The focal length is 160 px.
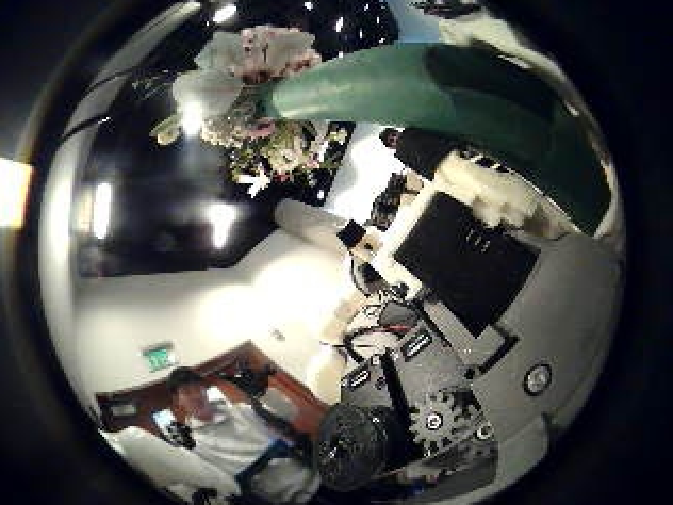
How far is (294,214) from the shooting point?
3.02 m

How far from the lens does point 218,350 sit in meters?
1.22

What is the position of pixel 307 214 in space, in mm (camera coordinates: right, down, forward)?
(-537, -719, 2931)

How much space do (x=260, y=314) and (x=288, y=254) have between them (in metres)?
1.27

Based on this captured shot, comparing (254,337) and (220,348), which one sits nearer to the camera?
(220,348)

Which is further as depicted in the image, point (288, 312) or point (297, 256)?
point (297, 256)

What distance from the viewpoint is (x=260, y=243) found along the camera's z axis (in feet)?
10.22

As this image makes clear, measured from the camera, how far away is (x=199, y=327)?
4.378 feet

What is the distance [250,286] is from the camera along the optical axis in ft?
7.75

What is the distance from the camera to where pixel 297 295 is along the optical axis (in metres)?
2.34

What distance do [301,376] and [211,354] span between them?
3.060 ft

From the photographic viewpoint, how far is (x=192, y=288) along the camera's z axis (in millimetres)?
1783

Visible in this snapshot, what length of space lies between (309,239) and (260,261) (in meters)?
1.01

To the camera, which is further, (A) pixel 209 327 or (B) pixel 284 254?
(B) pixel 284 254

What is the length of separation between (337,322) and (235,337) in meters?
1.73

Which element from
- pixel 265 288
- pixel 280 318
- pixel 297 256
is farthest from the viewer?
pixel 297 256

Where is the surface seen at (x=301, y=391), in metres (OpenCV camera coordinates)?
(-0.334, 1.363, 1.244)

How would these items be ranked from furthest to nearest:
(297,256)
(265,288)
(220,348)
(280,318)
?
(297,256)
(265,288)
(280,318)
(220,348)

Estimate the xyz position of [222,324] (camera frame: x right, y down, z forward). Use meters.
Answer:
(-1.334, 0.862, 1.529)

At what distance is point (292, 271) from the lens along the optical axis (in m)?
2.66

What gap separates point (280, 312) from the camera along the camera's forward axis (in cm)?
209.0

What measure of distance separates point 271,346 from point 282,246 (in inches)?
77.35

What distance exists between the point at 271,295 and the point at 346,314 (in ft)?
7.26
